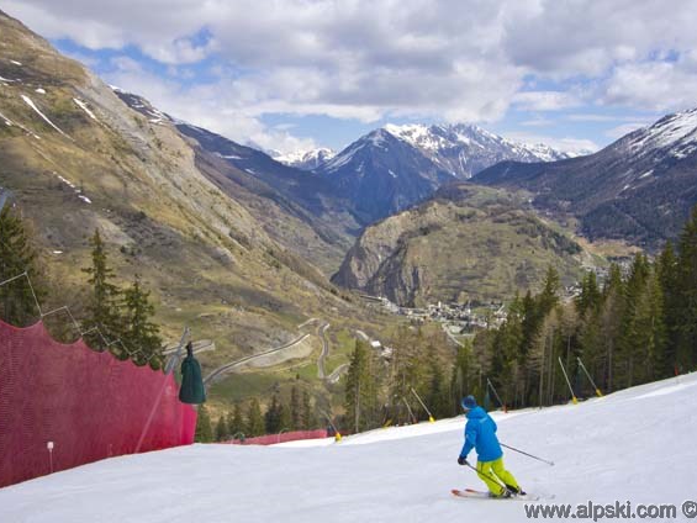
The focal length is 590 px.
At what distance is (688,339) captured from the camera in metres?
44.5

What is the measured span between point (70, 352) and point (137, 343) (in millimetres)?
24909

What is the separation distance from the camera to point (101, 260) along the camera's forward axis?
123ft

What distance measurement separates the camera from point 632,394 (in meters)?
30.1

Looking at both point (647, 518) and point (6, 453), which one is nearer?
point (647, 518)

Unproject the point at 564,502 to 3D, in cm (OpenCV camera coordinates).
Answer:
(372, 415, 1002)

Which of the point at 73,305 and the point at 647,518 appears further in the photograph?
the point at 73,305

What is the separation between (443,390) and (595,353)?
75.8 feet

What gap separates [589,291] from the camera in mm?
62108

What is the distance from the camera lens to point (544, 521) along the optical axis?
9.14 meters

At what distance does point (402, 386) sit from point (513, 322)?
46.6ft

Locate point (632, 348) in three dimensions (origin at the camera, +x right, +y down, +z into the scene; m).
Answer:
(23.12, 7.09, 47.34)

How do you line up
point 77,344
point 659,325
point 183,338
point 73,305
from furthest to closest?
1. point 659,325
2. point 73,305
3. point 183,338
4. point 77,344

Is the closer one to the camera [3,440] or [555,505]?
[555,505]

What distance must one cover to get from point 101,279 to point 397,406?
41.6 m

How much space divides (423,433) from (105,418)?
18.9m

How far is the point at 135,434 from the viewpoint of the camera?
751 inches

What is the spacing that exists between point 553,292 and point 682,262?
1827 cm

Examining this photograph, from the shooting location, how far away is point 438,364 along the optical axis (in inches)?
2938

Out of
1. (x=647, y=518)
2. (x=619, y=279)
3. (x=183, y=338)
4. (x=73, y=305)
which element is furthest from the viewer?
(x=619, y=279)

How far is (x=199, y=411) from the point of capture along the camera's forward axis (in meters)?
73.2

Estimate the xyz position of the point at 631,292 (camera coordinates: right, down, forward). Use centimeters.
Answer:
(2440, 272, 5019)

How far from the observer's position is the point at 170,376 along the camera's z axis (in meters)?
22.1
